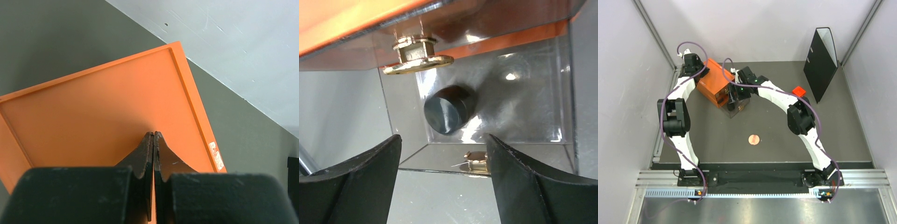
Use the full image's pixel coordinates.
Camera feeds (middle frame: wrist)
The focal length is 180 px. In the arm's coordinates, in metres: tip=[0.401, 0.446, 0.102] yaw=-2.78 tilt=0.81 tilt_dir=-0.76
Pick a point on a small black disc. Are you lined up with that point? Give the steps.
Small black disc: pixel (448, 109)
Spot straight below the gripper: (471, 121)
Offset right in the image ≈ 0.004 m
Offset up in the image ≈ 0.023 m
Image right, in the arm's axes = (cos(yaw), sin(yaw)) = (cos(-2.78), sin(-2.78)) = (-0.935, -0.354)
Image up, in the arm's axes = (-sin(yaw), cos(yaw)) = (0.354, -0.935)
Move = offset right * image right + offset up * image up = 0.004 * (-0.935, -0.354) + 0.023 * (0.354, -0.935) = (0.004, -0.023) m
Target = tip + move = (0.401, 0.446) + (0.004, -0.023) = (0.405, 0.423) m
Length of the move = sqrt(0.004^2 + (-0.023)^2) = 0.023 m
Lined up (within 0.02 m)? 0.023 >= 0.02, so no
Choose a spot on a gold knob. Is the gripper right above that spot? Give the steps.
Gold knob: pixel (417, 58)
Spot straight below the gripper: (471, 121)
Offset right in the image ≈ 0.004 m
Offset up in the image ≈ 0.057 m
Image right, in the arm's axes = (cos(yaw), sin(yaw)) = (cos(-2.78), sin(-2.78)) = (-0.935, -0.354)
Image up, in the arm's axes = (-sin(yaw), cos(yaw)) = (0.354, -0.935)
Move = offset right * image right + offset up * image up = 0.004 * (-0.935, -0.354) + 0.057 * (0.354, -0.935) = (0.016, -0.055) m
Target = tip + move = (0.401, 0.446) + (0.016, -0.055) = (0.417, 0.391) m
Length of the move = sqrt(0.016^2 + (-0.055)^2) = 0.057 m
Lined up (within 0.02 m)? 0.057 >= 0.02, so no
